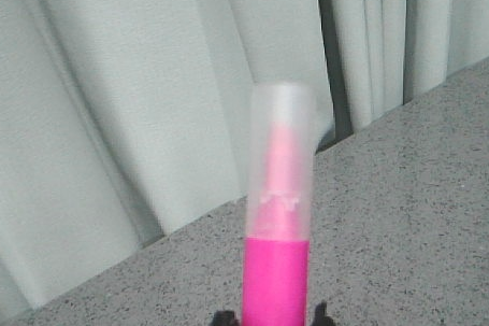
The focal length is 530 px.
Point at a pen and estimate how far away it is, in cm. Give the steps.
Position in the image: (281, 175)
Endpoints: (243, 281), (307, 285)
Apparent span = √((307 − 243)² + (285 − 281)²) = 64 px
Actual span ≈ 1.3 cm
Distance = focal length × actual span ÷ apparent span = 530 × 1.3 ÷ 64 = 10.8 cm
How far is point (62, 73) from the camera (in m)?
0.365
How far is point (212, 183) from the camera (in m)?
0.448
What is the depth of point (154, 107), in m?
0.389
